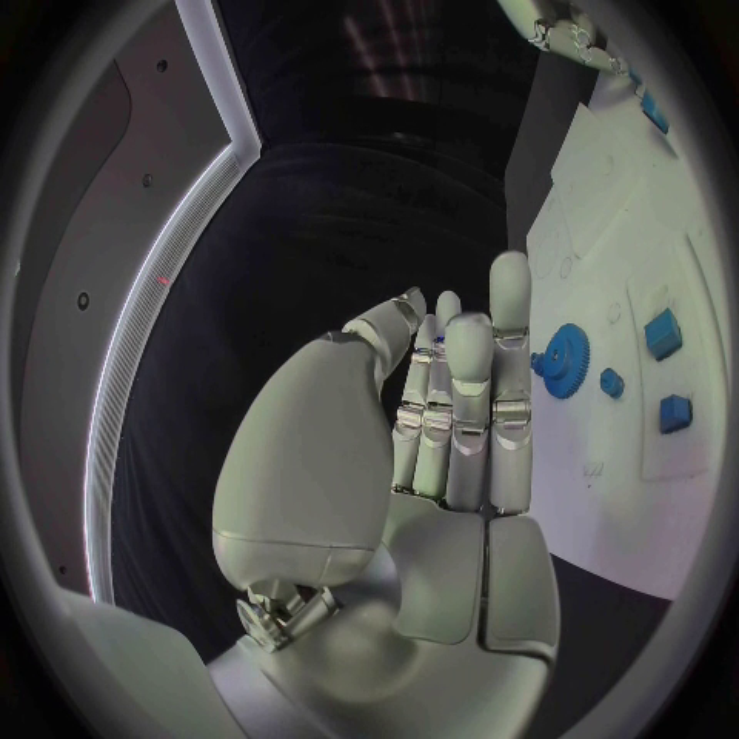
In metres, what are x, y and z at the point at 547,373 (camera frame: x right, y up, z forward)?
(0.179, -0.002, 0.169)

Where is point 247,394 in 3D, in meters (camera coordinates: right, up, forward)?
(-0.428, -0.065, 0.641)

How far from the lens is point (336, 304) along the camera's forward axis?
66.9 cm

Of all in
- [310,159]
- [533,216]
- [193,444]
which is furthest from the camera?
[310,159]

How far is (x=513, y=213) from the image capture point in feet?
1.13

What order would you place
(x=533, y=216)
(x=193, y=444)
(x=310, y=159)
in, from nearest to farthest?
(x=533, y=216) < (x=193, y=444) < (x=310, y=159)

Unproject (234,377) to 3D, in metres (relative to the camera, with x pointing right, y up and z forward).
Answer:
(-0.497, -0.020, 0.663)

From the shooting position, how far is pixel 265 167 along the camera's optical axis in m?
0.97

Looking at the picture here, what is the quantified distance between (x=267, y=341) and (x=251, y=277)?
0.28 metres

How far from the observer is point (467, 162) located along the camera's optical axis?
749mm

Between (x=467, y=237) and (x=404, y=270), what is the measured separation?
0.893 ft

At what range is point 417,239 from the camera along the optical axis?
2.252ft

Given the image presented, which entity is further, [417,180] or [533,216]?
[417,180]

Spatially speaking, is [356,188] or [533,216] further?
[356,188]

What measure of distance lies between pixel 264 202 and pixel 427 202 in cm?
81.7

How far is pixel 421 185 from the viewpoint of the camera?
742 millimetres

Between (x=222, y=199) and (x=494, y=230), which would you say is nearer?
(x=494, y=230)

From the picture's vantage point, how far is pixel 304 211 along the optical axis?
796 millimetres

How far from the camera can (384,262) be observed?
0.68 meters

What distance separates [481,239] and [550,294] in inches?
22.88

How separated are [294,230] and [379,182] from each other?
0.40 metres

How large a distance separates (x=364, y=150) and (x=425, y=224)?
0.54 metres

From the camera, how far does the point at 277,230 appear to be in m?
0.80
